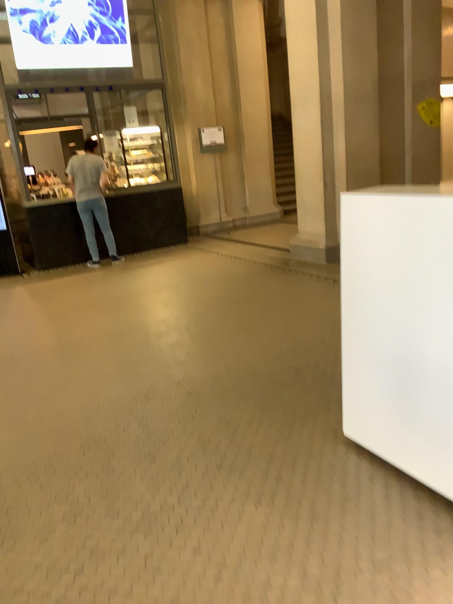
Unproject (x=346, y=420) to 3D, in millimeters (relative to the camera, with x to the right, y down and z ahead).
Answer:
(552, 554, 2326)

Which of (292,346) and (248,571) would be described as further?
(292,346)

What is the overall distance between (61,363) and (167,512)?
1999 mm

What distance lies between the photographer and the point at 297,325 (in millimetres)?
4008

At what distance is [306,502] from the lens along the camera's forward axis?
79.5 inches

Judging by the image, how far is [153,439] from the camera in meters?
2.59

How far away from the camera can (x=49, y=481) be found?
2.34m

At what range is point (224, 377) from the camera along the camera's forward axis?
10.6ft

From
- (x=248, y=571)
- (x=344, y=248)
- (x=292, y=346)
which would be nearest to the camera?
(x=248, y=571)

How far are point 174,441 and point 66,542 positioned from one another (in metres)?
0.74

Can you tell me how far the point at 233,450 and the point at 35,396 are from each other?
151 cm

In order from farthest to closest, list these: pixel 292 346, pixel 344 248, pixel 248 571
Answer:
pixel 292 346
pixel 344 248
pixel 248 571

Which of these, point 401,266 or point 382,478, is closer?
point 401,266

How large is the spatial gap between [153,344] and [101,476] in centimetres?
166

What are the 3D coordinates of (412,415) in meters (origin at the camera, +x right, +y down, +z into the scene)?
(0.71, 0.44, 1.92)

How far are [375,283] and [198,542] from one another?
3.85ft

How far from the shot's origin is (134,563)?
71.1 inches

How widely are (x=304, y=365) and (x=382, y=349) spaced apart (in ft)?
4.43

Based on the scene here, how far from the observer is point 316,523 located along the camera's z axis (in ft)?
6.24

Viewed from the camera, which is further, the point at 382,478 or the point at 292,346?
the point at 292,346

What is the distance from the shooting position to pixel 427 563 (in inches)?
66.2

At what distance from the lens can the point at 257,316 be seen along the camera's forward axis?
4301mm

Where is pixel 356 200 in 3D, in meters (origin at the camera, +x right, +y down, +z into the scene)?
(0.48, -0.37, 1.86)
